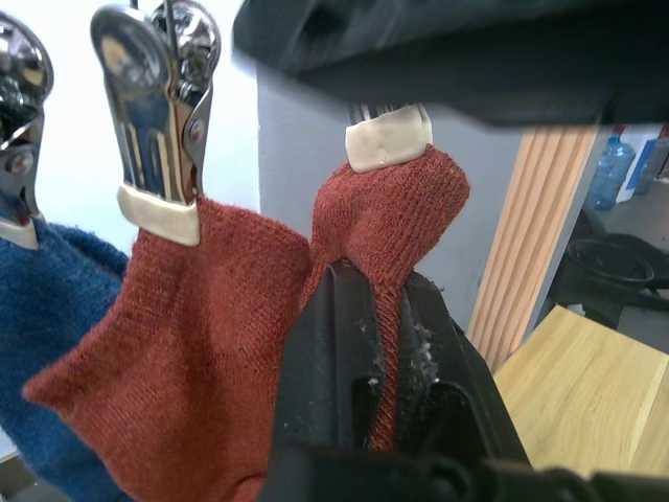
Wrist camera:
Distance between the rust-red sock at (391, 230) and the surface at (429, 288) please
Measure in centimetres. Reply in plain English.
Roughly 1.4 centimetres.

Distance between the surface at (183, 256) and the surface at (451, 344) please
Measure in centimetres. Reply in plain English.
Roughly 6.1 centimetres.

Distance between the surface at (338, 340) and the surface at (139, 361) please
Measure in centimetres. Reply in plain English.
Roughly 5.9 centimetres.

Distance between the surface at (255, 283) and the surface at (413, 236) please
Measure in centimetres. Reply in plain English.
Roughly 3.8 centimetres.

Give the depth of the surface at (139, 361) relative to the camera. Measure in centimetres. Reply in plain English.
Roughly 9.9 centimetres from the viewpoint.

